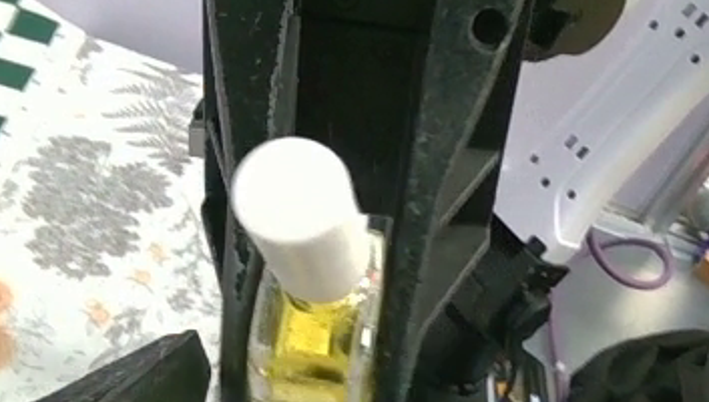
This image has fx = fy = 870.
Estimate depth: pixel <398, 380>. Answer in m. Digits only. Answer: 0.157
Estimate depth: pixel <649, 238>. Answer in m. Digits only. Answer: 0.898
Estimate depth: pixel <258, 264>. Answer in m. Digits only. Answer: 0.159
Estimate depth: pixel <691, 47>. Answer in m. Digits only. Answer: 0.498
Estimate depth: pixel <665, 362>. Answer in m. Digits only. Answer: 0.710
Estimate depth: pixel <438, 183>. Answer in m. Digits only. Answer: 0.164
